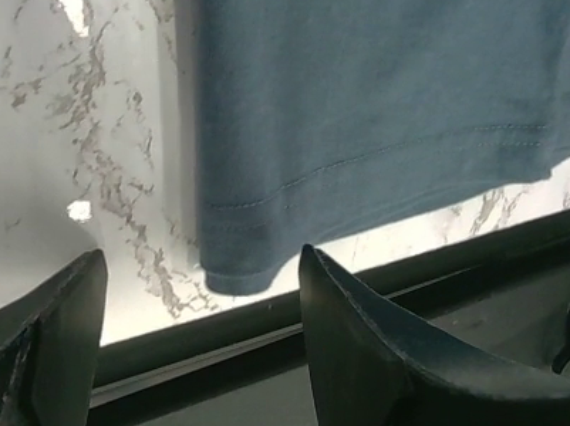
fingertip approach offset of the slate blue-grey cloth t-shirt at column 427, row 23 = 0.07 m
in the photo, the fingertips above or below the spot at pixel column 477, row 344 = above
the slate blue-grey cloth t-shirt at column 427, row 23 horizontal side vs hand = right
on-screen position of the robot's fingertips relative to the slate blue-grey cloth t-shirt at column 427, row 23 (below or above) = below
